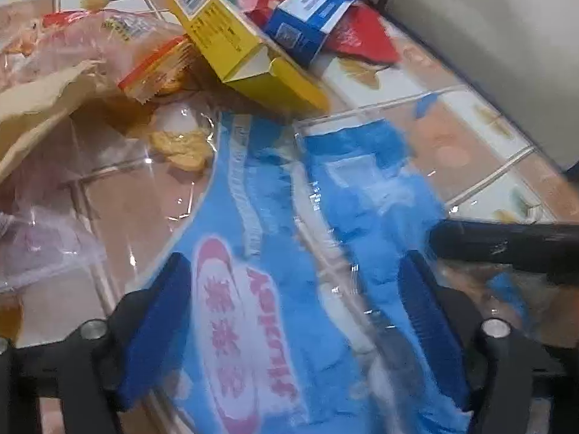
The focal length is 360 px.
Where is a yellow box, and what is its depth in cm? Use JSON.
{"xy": [237, 49], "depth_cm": 19.5}
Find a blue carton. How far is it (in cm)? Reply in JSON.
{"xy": [303, 20], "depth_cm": 27.1}
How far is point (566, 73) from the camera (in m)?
1.137
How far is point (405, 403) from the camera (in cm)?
13.4
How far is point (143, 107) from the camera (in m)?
0.223
